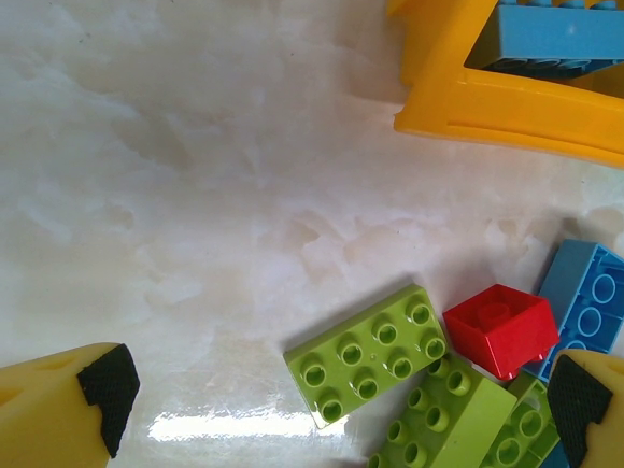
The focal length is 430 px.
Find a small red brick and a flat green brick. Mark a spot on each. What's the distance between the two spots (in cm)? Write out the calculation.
Small red brick: at (500, 329), depth ~ 16.1 cm
Flat green brick: at (365, 354), depth ~ 16.9 cm
Gap in the image plane ~ 5.3 cm
Depth gap = 16.9 - 16.1 = 0.8 cm
Total distance = sqrt(gap in the image plane**2 + depth gap**2) = sqrt(5.3**2 + 0.8**2) = 5.4 cm
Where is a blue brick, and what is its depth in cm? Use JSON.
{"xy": [590, 301], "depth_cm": 19.0}
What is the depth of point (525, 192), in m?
0.199
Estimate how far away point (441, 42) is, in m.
0.123
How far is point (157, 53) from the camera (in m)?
0.153
